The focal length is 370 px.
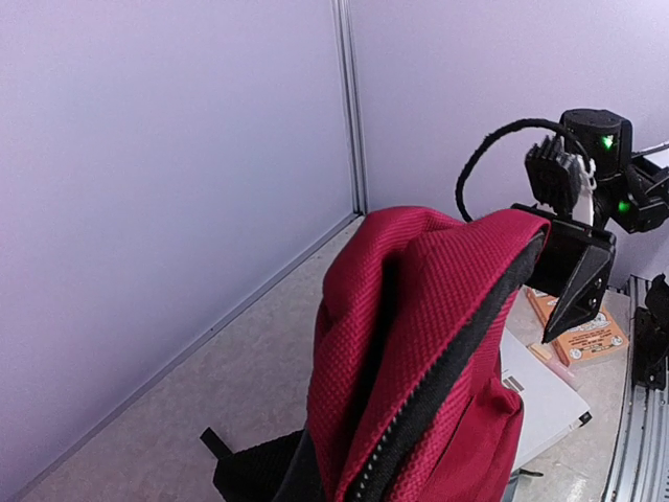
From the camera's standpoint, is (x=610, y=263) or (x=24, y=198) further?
(x=24, y=198)

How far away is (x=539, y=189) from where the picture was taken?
0.24 m

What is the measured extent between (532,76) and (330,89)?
452mm

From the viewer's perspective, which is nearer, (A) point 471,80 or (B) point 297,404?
(B) point 297,404

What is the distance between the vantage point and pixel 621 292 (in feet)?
2.14

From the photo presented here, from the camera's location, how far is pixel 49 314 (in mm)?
422

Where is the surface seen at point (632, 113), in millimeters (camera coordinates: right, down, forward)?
(566, -263, 508)

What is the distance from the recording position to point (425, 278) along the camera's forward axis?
0.246 ft

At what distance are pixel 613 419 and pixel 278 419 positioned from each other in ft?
1.70

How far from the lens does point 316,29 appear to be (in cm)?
71.0

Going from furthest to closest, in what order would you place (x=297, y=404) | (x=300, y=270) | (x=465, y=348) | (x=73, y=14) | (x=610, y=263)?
1. (x=300, y=270)
2. (x=297, y=404)
3. (x=73, y=14)
4. (x=610, y=263)
5. (x=465, y=348)

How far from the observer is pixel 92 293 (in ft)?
1.57

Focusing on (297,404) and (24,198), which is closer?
(24,198)

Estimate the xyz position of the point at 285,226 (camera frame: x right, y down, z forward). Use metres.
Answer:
(-0.111, -0.056, 0.819)

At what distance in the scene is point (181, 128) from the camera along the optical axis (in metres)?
0.54

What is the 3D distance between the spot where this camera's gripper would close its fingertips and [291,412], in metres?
0.47

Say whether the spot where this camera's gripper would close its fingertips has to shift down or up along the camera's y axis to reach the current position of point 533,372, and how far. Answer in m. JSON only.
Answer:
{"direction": "down", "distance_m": 0.124}

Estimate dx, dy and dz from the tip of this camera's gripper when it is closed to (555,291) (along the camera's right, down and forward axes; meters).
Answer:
(0.179, -0.018, 0.171)

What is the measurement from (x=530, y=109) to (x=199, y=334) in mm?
802

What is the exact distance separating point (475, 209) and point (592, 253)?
0.64 meters

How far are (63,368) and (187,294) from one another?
267 millimetres

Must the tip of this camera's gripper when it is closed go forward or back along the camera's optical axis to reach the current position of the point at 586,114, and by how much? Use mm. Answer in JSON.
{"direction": "forward", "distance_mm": 184}

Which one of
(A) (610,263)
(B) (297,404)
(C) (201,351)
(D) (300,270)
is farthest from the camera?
(D) (300,270)

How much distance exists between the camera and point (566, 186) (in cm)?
22.0

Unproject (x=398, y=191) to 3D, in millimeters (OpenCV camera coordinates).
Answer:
(166, -157, 954)

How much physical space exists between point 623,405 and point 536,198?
1.477 feet

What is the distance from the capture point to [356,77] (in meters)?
0.84
